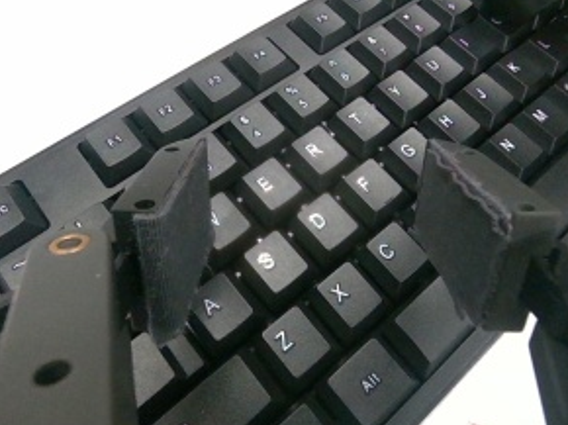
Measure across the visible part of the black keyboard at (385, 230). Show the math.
Actual size ≈ 13.1 cm
Endpoints: (267, 24), (466, 370)
Apparent size = sqrt((466 - 267)^2 + (370 - 24)^2) = 399 px
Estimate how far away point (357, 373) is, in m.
0.11
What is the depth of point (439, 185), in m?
0.09
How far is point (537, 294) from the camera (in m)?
0.07
